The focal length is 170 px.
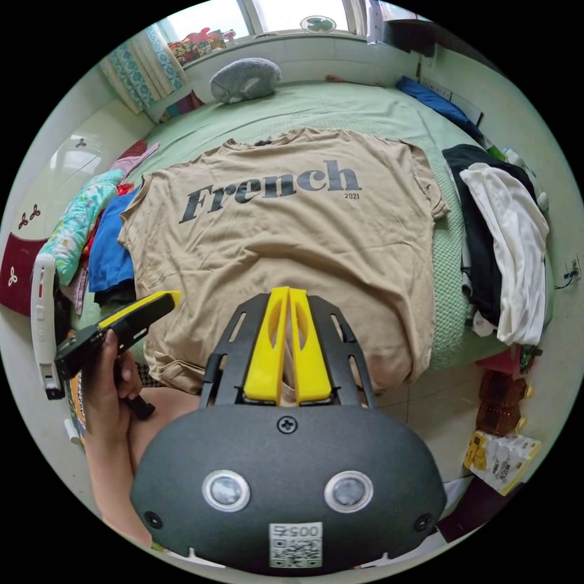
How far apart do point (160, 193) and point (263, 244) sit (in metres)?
0.327

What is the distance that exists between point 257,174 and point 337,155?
16.7 cm

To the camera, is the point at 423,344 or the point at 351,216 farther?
the point at 351,216

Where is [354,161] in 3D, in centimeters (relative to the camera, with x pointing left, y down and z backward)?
(-11.7, -25.7, -25.7)

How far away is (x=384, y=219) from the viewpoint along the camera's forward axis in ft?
0.725

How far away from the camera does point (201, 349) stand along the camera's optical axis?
233 millimetres

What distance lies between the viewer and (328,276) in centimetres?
22.0

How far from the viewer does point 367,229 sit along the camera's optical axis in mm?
223

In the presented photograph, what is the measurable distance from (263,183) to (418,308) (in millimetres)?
329

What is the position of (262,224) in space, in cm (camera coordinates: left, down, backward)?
(5.1, -11.5, -26.1)

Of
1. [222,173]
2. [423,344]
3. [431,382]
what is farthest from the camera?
[431,382]

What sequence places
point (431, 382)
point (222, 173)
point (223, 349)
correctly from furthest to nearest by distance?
point (431, 382), point (222, 173), point (223, 349)

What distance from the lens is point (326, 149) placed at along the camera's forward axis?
0.280 meters

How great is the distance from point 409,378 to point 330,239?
233 millimetres

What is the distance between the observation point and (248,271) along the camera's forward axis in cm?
23.8

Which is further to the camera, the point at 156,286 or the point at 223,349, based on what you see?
the point at 156,286

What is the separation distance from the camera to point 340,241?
0.748ft

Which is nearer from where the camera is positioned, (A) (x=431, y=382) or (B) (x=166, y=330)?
(B) (x=166, y=330)

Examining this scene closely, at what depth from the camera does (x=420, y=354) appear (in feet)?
0.582

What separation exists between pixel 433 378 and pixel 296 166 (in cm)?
91.0

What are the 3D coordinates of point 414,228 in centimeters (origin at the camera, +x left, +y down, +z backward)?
(-18.3, -10.1, -20.8)

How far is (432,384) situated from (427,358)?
0.638 meters

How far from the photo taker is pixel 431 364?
193mm
